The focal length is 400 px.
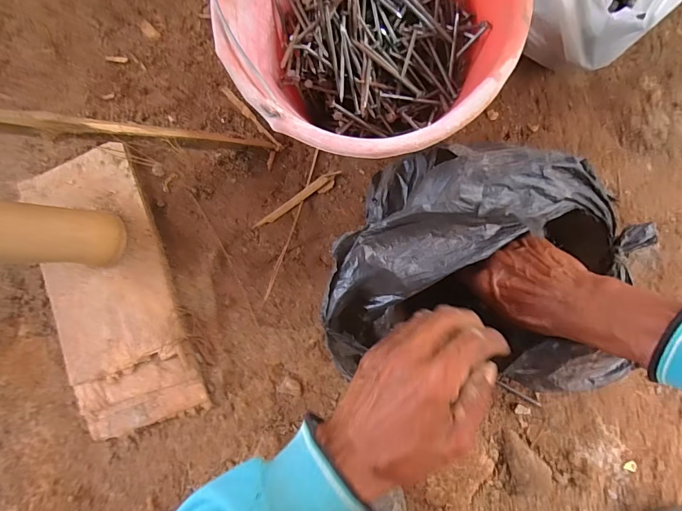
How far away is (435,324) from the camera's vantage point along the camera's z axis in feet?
0.923

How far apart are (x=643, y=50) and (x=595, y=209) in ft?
0.759

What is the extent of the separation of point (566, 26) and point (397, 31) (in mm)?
142

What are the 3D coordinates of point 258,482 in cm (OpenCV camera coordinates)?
(-5.3, 14.6, 25.6)

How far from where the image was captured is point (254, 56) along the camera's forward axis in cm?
35.8

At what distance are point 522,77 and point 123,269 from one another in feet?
1.677

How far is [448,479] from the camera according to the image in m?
0.413

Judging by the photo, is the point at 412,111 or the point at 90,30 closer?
the point at 412,111

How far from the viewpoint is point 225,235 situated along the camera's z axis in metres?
0.490

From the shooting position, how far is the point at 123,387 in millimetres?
484

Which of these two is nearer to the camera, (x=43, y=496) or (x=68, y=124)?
(x=68, y=124)

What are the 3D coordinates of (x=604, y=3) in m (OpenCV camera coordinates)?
(0.208, -0.199, 0.313)

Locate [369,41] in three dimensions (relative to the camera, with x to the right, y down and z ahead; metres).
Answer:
(0.025, -0.188, 0.351)

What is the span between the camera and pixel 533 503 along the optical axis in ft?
1.359

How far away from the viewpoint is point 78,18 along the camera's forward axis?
0.525 metres

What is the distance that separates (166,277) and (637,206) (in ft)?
1.737

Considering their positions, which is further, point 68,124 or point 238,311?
point 238,311

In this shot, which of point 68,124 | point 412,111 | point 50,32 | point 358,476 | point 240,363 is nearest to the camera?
point 358,476

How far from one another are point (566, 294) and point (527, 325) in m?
0.042

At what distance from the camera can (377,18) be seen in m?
0.352

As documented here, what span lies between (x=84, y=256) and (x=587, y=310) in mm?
497

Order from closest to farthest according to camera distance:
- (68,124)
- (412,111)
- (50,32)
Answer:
(68,124) < (412,111) < (50,32)

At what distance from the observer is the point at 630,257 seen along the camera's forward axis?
1.378ft
